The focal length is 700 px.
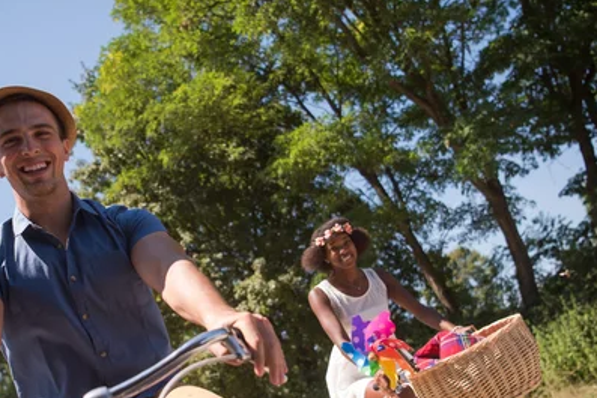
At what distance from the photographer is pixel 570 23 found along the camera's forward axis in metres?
14.9

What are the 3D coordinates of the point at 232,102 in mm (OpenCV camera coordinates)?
(-1609, -2324, 16922)

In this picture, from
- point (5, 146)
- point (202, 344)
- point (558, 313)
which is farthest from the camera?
point (558, 313)

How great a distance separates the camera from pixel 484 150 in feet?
42.0

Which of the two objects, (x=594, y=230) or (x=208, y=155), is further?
(x=208, y=155)

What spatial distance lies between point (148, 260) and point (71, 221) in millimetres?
393

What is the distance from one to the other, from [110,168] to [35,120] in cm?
1718

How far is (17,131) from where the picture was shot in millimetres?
2455

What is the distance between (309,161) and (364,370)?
11097 millimetres

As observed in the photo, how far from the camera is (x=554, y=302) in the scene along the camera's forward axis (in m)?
13.5

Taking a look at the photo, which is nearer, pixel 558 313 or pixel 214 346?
pixel 214 346

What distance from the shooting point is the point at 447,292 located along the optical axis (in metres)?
16.8

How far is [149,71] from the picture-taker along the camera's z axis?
1673 centimetres

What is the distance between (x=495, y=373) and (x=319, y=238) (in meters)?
2.07

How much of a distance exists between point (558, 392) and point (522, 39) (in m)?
7.63

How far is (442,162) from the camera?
615 inches

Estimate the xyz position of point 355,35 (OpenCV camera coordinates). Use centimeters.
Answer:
(122, -356, 1556)

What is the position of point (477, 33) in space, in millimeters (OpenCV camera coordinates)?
(3644, -3378, 14871)

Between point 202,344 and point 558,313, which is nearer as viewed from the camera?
point 202,344

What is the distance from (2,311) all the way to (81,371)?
340mm

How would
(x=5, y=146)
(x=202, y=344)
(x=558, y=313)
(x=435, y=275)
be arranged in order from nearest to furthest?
(x=202, y=344) < (x=5, y=146) < (x=558, y=313) < (x=435, y=275)

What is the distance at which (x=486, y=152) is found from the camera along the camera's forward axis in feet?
41.9

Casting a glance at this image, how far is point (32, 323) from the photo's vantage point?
234 centimetres
